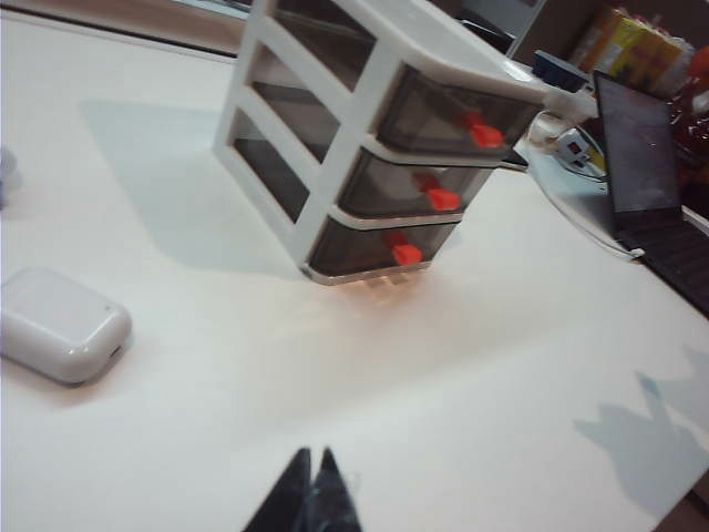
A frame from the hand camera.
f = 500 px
Prompt: quick q: point 502,461 farther from cam than point 413,59? Yes or no?
Response: yes

Prompt: What distance is point 429,210 from the camera at? Roughly is fine.
Response: approx. 14 inches

Prompt: Give the depth of point 612,212 relative to the camera. Roughly is fine.
Response: approx. 25 inches

Prompt: please estimate depth for point 516,53
Roughly is fine.
Response: approx. 35 inches

Prompt: Compute the depth of point 509,257 in camera coordinates. Roughly is fine.
Response: approx. 19 inches

Prompt: Point 469,353 — depth? Roughly is fine.
Response: approx. 14 inches

